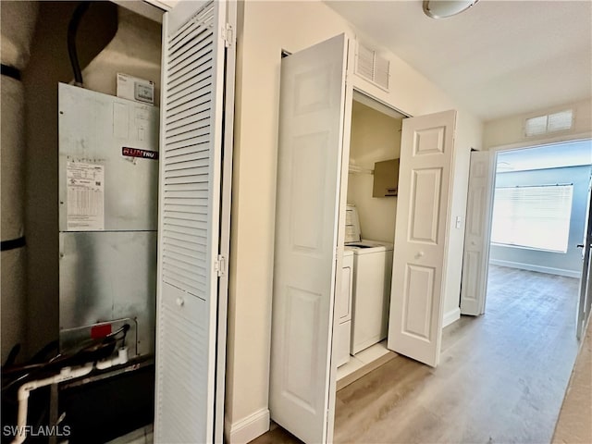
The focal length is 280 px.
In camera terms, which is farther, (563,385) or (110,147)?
(563,385)

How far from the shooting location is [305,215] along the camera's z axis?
1461mm

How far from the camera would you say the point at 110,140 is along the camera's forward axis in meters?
1.42

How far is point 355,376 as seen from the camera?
2176 millimetres

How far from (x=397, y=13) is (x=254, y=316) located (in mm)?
2070

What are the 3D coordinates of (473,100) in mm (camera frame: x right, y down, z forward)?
(1943, -1335, 3041)

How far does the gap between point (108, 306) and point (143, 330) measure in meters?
0.24

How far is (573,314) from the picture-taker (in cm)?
375

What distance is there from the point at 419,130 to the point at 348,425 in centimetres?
224

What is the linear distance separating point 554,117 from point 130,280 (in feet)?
14.1

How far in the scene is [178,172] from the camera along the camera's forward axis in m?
1.26

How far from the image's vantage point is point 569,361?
97.9 inches

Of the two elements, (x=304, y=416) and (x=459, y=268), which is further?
(x=459, y=268)

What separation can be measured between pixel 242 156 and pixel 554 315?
460 cm

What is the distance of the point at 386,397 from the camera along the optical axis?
193cm

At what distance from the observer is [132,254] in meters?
1.53

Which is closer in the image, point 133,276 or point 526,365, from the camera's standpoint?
point 133,276

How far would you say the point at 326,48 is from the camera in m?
1.34

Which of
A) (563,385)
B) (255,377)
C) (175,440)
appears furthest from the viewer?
(563,385)

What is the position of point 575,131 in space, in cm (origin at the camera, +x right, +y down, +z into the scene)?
(293, -94, 290)

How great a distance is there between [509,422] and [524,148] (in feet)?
9.77

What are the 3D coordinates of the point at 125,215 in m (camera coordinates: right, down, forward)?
(-0.92, -0.04, 1.49)

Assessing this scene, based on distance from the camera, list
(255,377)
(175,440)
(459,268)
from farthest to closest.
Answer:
(459,268) > (255,377) > (175,440)
